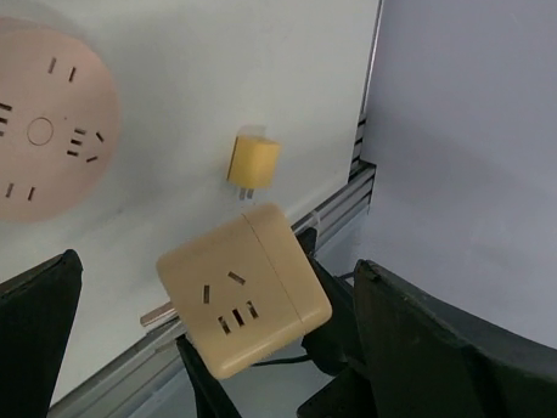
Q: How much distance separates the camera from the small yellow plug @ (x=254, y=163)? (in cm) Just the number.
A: 42.1
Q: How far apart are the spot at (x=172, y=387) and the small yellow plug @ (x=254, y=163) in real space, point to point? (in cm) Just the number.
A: 24.5
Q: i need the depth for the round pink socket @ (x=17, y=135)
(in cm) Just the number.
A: 22.1
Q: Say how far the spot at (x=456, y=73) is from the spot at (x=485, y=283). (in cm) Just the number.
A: 31.5
